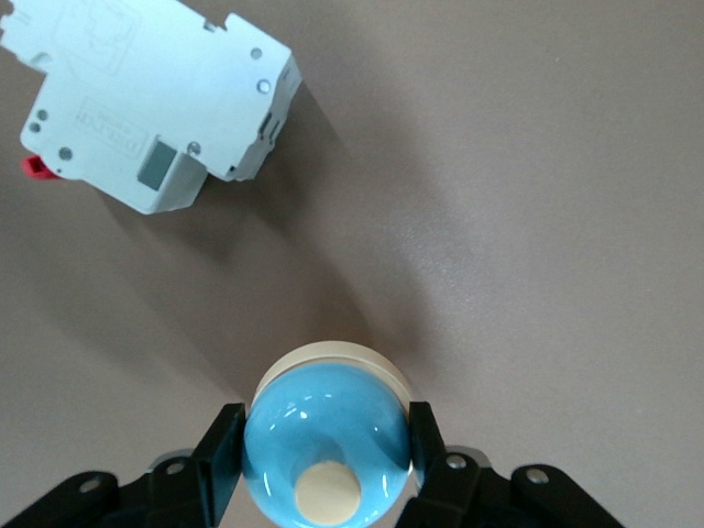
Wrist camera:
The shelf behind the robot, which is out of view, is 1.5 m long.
Camera-to-pixel (283, 111) range?
around 144 mm
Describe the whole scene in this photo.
A black two-fingered gripper is holding a rounded, glossy object over a plain surface. Another object, with a boxy, notched casing and a small lever, sits near the top left corner. Soft shadows fall across the surface between them.
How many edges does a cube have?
A cube has twelve edges.
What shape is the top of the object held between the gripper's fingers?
It is round and domed.
Quick one: depth of pixel (560, 354)?
around 175 mm
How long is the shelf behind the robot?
1.5 m.
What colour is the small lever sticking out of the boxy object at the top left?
Red.
